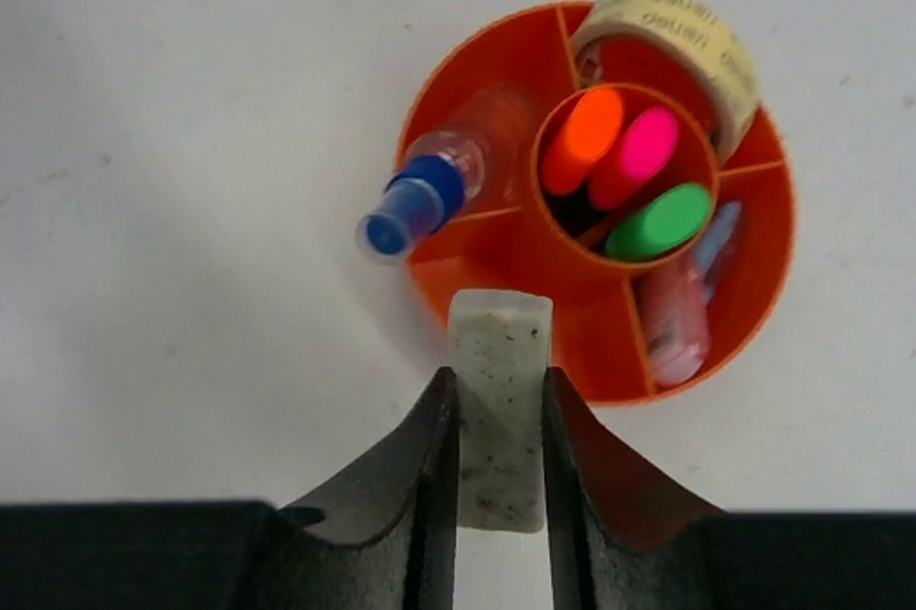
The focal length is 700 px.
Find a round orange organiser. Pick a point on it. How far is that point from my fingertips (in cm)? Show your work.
Where the fingertips would meet: pixel (502, 362), depth ≈ 14.9 cm
Round orange organiser: pixel (649, 46), depth ≈ 22.8 cm
Forward = object depth - fingertip depth = 22.8 - 14.9 = 7.9 cm
Right of the fingertips ≈ 4.8 cm
Down from the fingertips ≈ -9.5 cm
Straight-line distance = √(forward² + right² + down²) = √(7.9² + 4.8² + (-9.5)²) = 13.3 cm
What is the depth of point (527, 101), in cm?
27.1
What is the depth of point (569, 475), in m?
0.086
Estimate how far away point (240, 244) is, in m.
0.313
